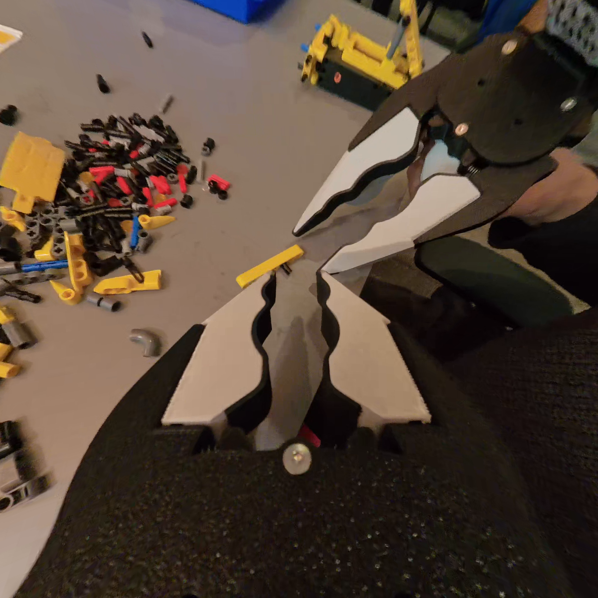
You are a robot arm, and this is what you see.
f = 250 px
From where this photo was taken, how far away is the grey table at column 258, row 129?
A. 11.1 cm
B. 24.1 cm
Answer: B.
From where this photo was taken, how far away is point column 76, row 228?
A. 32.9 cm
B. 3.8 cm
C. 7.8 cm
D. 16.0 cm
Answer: D.
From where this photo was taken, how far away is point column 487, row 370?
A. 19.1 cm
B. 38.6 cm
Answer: A.
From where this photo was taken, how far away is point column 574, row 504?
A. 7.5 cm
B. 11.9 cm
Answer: B.
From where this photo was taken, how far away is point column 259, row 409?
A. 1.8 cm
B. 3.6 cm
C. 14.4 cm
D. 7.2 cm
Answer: D.
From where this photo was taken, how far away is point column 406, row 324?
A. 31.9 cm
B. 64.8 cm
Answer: A.
